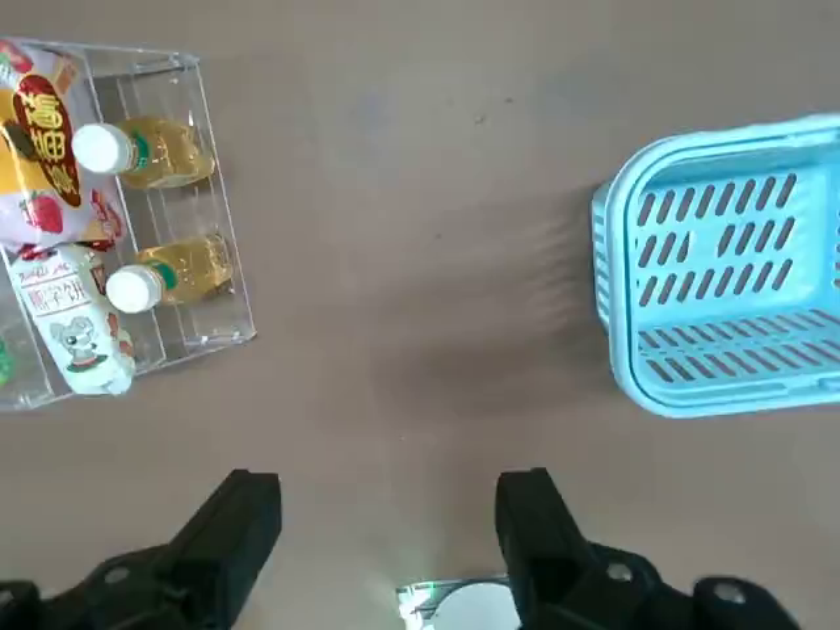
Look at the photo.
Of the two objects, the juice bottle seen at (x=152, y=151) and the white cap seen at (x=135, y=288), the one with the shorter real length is the white cap.
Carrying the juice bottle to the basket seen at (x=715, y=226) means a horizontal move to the right in the frame.
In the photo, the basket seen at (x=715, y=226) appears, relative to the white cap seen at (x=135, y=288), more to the right.
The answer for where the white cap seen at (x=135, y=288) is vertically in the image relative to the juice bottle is down.
